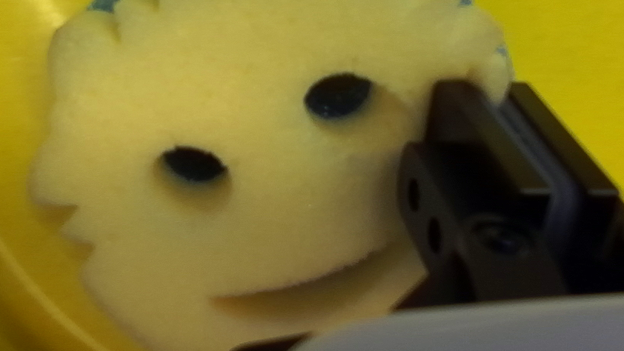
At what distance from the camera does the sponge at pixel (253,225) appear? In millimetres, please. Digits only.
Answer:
168
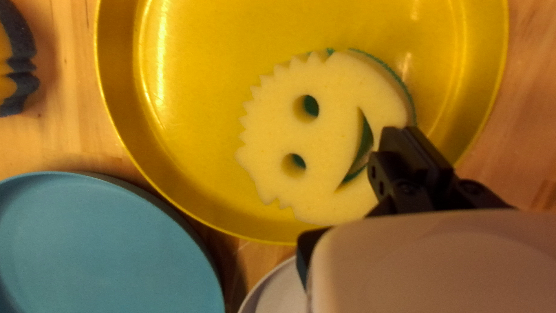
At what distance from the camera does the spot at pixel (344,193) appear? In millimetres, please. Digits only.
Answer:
171
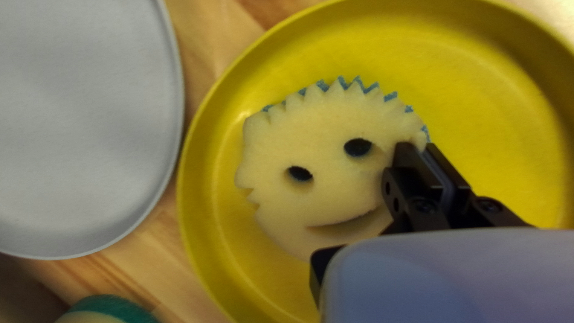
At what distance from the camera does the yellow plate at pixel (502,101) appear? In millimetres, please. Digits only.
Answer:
179
